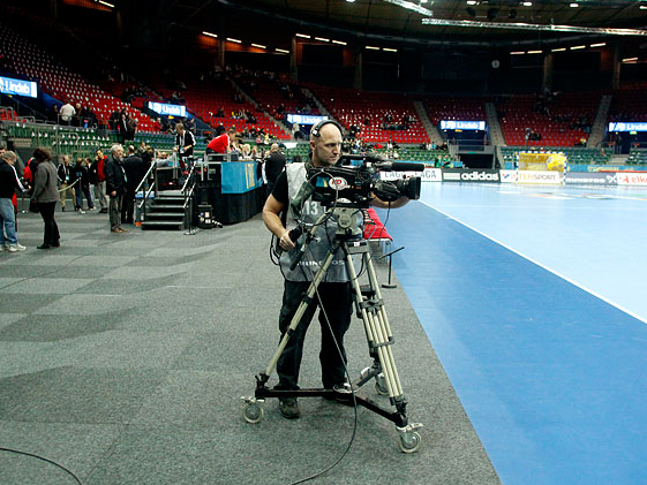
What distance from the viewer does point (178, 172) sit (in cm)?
1472

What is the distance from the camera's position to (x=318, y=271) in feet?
9.84

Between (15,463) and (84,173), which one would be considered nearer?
(15,463)

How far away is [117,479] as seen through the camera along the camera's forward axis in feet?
8.55

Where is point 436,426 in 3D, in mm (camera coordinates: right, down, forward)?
(696, 1135, 3105)

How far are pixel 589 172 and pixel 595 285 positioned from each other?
2741 centimetres

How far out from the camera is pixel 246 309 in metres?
5.61

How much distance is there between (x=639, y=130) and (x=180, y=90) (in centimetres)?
3405

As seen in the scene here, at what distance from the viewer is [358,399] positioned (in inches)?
126

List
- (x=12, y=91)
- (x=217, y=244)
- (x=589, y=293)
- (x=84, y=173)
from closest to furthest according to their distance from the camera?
(x=589, y=293) < (x=217, y=244) < (x=84, y=173) < (x=12, y=91)

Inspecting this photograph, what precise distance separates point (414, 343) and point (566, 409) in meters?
1.45

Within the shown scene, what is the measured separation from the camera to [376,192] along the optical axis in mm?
3022

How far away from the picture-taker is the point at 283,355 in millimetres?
3252

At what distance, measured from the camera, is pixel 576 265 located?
7578 mm

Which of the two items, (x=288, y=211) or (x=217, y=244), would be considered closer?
(x=288, y=211)

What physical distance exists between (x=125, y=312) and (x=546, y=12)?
115ft

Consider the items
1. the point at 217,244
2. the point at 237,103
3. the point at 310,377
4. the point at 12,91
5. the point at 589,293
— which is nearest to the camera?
the point at 310,377

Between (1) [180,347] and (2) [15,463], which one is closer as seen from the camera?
(2) [15,463]

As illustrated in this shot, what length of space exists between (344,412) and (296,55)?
138 feet

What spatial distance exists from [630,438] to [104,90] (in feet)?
99.9

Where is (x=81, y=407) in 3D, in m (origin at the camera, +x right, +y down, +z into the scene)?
(-1.60, 1.09, 3.41)

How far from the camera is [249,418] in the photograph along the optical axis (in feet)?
10.4

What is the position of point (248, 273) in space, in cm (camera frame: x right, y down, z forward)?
(-107, 45, 732)
